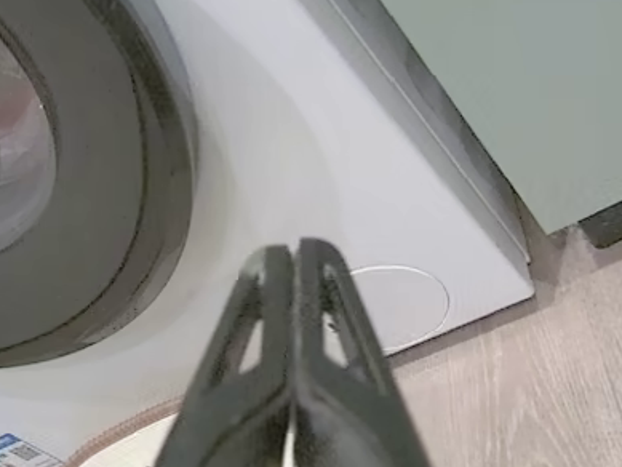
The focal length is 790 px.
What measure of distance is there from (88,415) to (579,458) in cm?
45.9

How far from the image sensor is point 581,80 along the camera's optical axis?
512 millimetres

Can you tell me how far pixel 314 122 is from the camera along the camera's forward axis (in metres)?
0.525

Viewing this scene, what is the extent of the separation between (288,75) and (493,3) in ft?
0.443

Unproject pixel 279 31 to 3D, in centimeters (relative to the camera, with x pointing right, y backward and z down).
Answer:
(-2.0, -47.1, -12.4)

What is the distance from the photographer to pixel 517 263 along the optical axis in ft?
2.094

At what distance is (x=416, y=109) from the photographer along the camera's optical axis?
1.763ft

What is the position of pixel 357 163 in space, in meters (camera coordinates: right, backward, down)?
(0.032, -0.552, -0.049)

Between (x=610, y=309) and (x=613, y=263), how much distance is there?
0.151ft

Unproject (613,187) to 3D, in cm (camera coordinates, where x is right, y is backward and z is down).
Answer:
(22.2, -58.1, -3.3)

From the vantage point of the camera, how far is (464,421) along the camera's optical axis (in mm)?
664

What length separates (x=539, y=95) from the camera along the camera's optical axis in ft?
1.702

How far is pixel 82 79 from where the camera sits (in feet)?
1.539

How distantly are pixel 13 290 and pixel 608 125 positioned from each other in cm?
45.8

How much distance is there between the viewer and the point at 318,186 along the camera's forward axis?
22.33 inches

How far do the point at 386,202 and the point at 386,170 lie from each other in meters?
0.032

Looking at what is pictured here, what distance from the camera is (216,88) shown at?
503 millimetres
